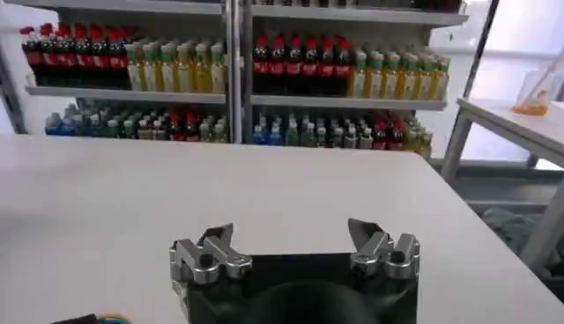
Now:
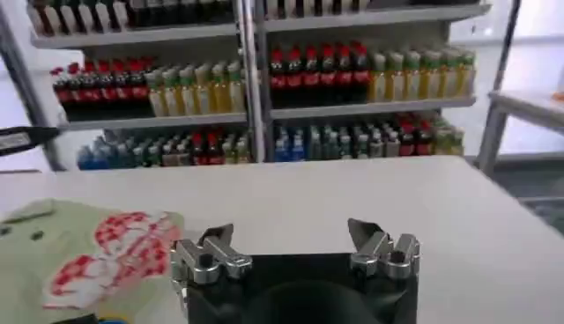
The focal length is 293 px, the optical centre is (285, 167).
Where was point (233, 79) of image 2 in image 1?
[215, 60]
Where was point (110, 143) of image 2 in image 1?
[82, 112]
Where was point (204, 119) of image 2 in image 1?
[183, 97]
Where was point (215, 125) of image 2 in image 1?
[194, 105]
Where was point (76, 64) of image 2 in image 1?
[49, 26]
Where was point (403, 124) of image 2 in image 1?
[378, 122]
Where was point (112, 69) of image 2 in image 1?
[89, 35]
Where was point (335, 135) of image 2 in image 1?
[312, 126]
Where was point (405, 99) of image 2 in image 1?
[381, 98]
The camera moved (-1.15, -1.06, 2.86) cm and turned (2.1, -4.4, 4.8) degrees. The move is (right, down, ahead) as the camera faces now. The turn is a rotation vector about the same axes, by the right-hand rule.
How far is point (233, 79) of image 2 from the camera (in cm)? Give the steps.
Match in image 1: (215, 60)
Lens distortion: small
With the camera's turn undone = (215, 60) rotated by (-2.1, 4.4, -4.8) degrees = (231, 79)
Parallax in x = 231 - 233 = -2 px, too small to triangulate
Estimated depth ≈ 126.2 cm
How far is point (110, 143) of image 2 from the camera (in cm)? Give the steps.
Match in image 1: (82, 112)
Lens distortion: small
With the camera's turn undone = (82, 112) rotated by (-2.1, 4.4, -4.8) degrees = (111, 141)
Parallax in y = 141 - 143 = -2 px, too small to triangulate
Estimated depth ≈ 144.3 cm
